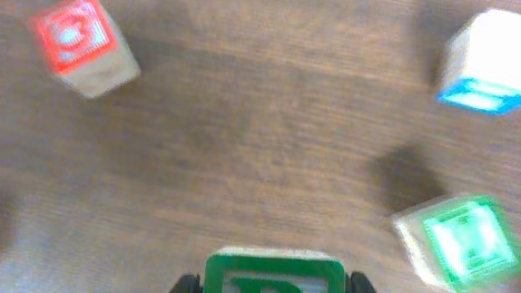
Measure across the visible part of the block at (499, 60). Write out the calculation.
Actual span ~ 4.6 cm
Opposite edges: (489, 112), (510, 12)
Span in pixels = sqrt((510 - 489)**2 + (112 - 12)**2) = 102 px
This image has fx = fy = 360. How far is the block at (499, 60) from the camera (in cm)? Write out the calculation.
Distance from the camera = focal length * actual span / span in pixels = 360 * 4.6 / 102 = 16.2 cm
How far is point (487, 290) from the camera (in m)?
0.168
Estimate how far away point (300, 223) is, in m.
0.176
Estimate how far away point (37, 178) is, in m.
0.184
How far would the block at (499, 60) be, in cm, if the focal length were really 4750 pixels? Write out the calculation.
Distance from the camera = focal length * actual span / span in pixels = 4750 * 4.6 / 102 = 214.2 cm
